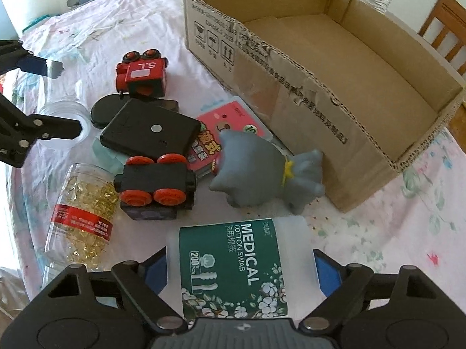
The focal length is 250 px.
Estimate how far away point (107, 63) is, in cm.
23.5
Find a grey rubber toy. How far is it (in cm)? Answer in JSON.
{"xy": [252, 171], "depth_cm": 15.5}
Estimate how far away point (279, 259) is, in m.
0.120
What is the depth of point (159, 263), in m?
0.109
